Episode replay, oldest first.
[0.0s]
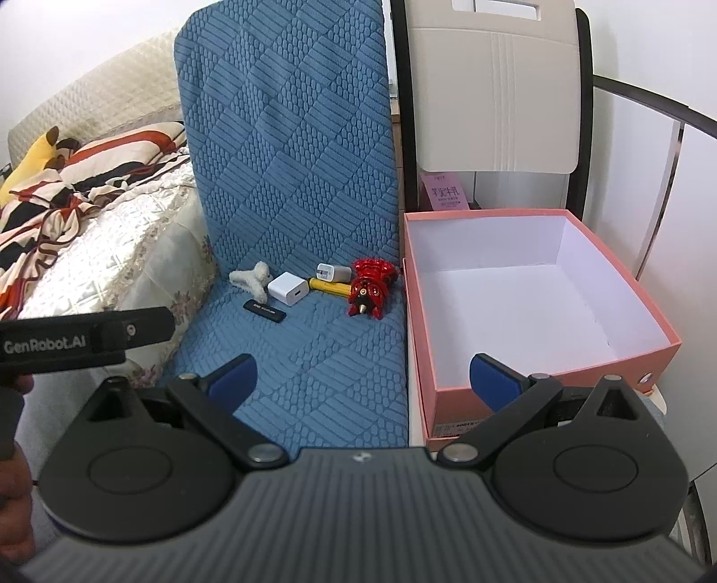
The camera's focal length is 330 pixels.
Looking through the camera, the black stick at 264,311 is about 50.9 cm away.
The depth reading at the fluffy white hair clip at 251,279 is 55.1 cm.
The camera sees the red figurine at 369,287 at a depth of 47.6 cm.
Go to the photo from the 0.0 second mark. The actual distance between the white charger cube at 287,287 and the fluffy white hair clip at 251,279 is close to 7.6 cm.
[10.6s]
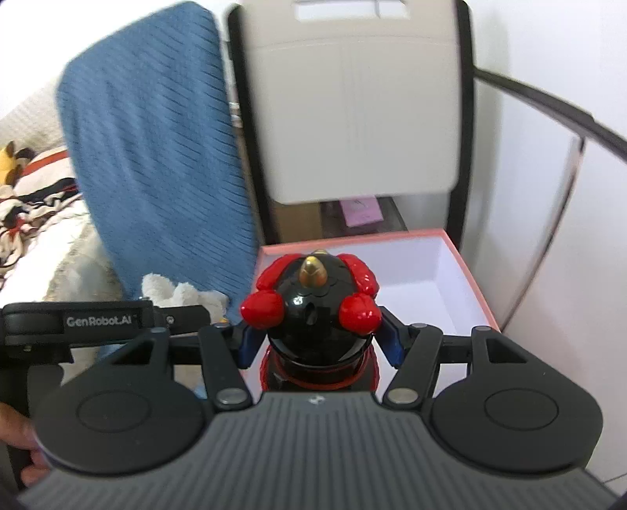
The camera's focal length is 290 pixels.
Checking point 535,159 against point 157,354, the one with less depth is point 157,354.
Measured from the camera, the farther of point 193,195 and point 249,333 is point 193,195.
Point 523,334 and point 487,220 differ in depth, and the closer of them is point 523,334.
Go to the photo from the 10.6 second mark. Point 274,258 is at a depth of 42.8 cm.
